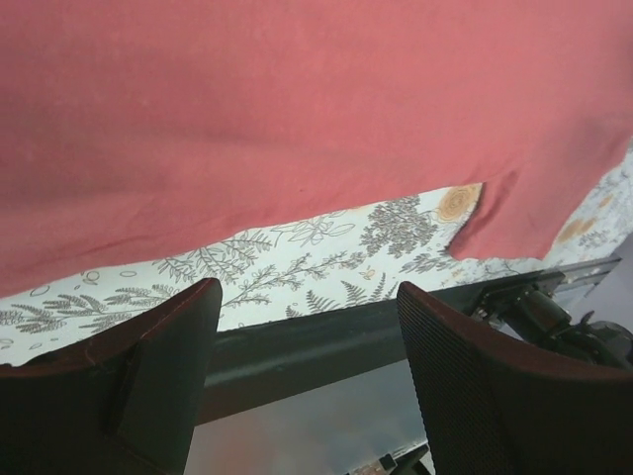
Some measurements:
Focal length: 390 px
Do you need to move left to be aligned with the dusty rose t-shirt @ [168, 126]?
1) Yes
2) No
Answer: 1) Yes
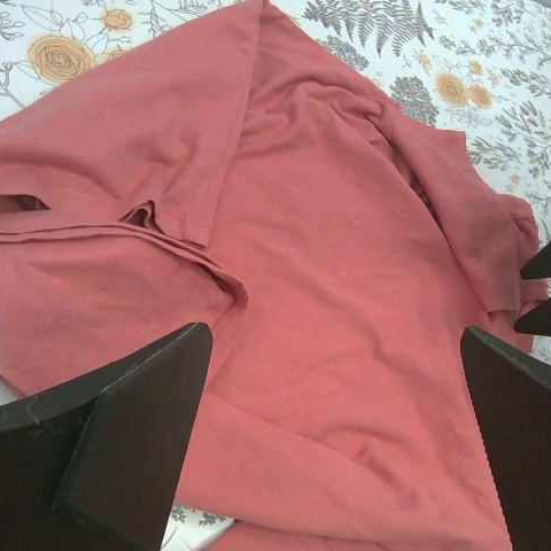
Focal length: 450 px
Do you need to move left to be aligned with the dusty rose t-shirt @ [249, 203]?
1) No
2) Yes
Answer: 2) Yes
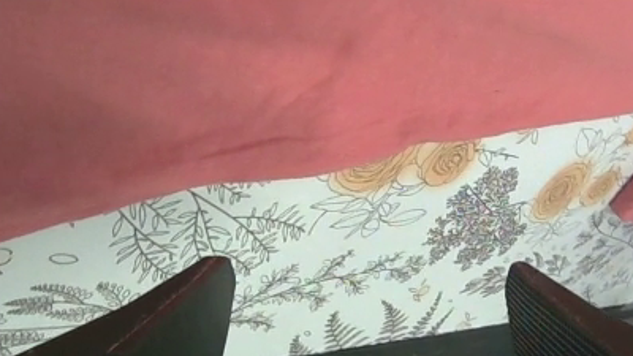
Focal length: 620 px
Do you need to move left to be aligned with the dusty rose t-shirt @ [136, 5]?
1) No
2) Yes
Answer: 2) Yes
